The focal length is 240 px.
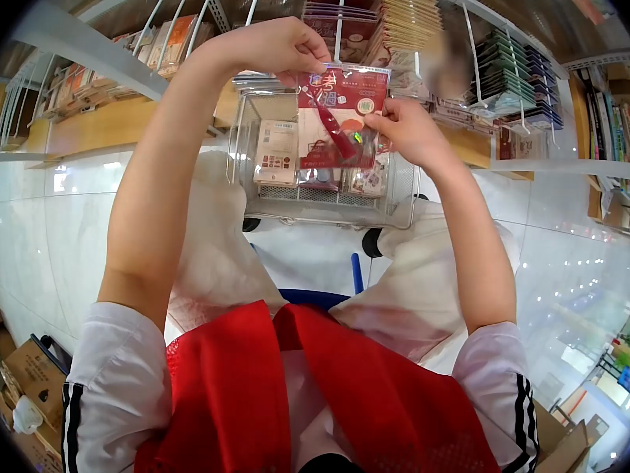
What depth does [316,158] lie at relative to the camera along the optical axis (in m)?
0.296

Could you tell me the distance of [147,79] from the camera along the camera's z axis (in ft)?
0.717

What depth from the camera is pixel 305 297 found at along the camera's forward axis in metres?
0.514

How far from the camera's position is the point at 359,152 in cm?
29.2

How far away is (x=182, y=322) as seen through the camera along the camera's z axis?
10.73 inches

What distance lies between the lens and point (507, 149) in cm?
57.4

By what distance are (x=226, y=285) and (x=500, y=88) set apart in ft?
1.784

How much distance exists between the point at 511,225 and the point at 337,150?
0.953 m

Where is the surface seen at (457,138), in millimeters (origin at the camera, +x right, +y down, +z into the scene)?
(438, -302, 610)

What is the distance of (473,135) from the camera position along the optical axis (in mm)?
592

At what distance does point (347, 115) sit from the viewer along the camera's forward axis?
0.256 metres

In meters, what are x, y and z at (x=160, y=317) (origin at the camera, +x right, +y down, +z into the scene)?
(-0.145, 0.075, 0.185)

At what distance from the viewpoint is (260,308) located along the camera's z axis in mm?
242

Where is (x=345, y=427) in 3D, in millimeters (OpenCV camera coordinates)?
(22, 151, 147)
